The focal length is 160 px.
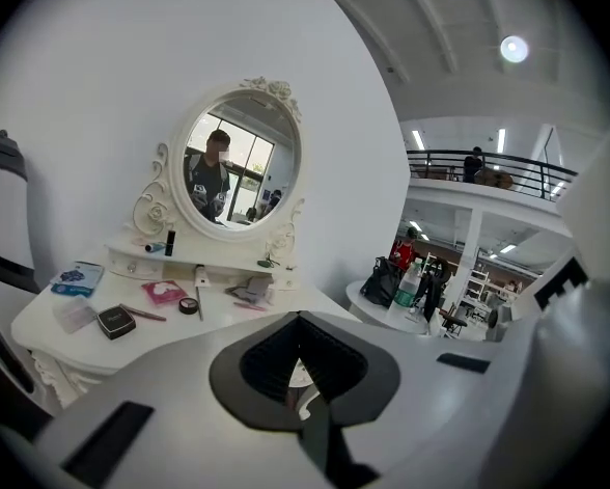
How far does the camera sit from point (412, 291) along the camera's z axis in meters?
0.642

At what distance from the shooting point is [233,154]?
508 mm

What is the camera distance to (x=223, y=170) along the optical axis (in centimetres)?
50.5

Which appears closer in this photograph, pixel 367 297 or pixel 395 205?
pixel 367 297

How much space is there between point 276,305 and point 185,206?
46.6 cm

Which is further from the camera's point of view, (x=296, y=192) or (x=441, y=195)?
(x=441, y=195)

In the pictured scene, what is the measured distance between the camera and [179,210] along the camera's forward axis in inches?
17.10

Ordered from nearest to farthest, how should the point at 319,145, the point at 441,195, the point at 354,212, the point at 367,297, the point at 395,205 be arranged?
1. the point at 319,145
2. the point at 367,297
3. the point at 354,212
4. the point at 395,205
5. the point at 441,195

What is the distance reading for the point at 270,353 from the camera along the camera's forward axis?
0.227 ft

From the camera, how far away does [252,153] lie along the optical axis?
21.64 inches

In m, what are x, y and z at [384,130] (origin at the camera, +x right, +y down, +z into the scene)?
(0.661, -0.930, 1.038)

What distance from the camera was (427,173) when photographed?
305.8 centimetres

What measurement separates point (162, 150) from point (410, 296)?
3.703 ft

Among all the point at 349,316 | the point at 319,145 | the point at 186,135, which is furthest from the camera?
the point at 319,145

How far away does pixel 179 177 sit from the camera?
40.5cm

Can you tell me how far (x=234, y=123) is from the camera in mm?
466

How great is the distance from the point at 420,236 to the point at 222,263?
21.806ft

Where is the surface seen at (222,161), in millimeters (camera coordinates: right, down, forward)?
(-302, -305, 491)

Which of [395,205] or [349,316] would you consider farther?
[395,205]

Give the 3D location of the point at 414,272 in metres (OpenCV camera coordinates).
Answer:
(0.516, 0.135, 0.657)

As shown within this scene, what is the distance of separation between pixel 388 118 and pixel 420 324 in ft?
5.132

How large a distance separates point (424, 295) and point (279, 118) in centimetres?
134.7

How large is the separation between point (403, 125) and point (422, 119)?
0.600 metres
